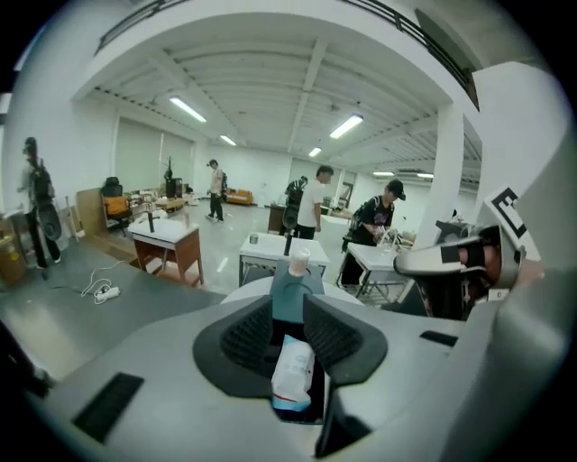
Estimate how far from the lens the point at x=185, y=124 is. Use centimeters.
Roughly 340.3 cm.
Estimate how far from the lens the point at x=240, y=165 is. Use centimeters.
Roughly 541.5 cm.
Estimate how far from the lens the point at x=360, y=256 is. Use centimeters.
Roughly 126.8 cm.
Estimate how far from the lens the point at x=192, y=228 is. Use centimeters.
Roughly 122.1 cm.
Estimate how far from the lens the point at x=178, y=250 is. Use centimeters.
Roughly 102.9 cm.
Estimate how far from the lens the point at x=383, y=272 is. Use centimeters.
Roughly 114.4 cm.
